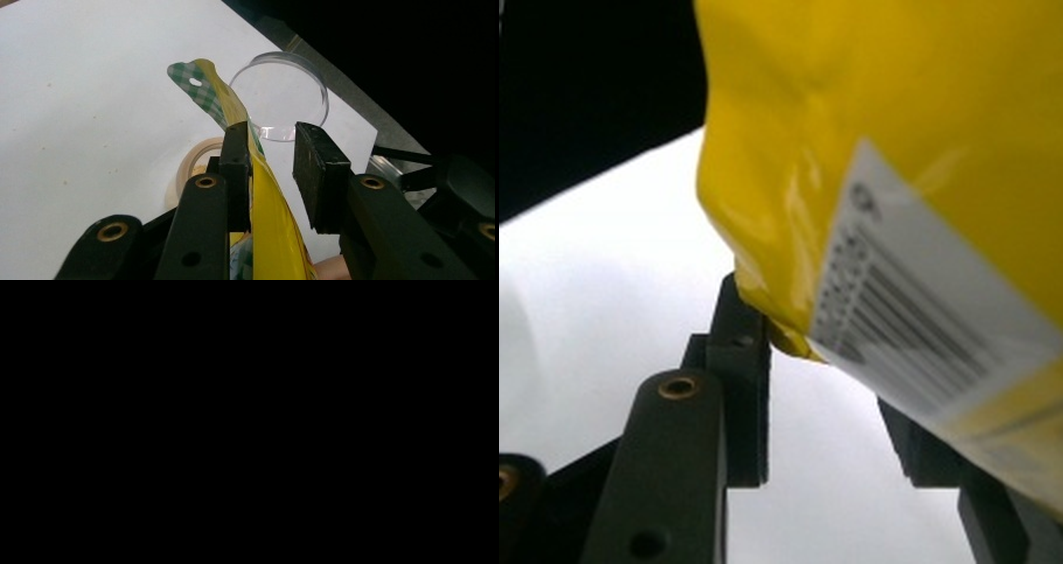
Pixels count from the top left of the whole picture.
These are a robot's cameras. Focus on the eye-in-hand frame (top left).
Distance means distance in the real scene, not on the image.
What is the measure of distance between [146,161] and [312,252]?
234 millimetres

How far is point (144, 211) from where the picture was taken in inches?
10.40

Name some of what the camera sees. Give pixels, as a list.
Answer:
- clear round dish [280,97]
- yellow snack bag [263,205]

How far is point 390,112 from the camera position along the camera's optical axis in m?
1.24

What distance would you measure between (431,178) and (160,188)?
1.44 meters

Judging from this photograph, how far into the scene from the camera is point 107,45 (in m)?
0.32

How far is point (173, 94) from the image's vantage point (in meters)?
0.33

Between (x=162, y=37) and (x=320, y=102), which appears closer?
(x=320, y=102)

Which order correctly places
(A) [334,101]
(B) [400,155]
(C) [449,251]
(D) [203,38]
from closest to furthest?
(C) [449,251] → (D) [203,38] → (A) [334,101] → (B) [400,155]

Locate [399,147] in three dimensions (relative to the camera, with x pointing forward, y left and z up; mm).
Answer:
(1505, -914, -49)

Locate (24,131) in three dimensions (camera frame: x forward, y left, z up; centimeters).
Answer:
(24.8, 22.0, 0.8)

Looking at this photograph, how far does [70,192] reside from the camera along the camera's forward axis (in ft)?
0.80

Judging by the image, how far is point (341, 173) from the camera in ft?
0.25

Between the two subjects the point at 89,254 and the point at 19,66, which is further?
the point at 19,66

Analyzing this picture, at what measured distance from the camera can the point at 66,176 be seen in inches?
9.77

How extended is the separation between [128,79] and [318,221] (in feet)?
0.99

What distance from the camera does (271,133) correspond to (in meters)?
0.22
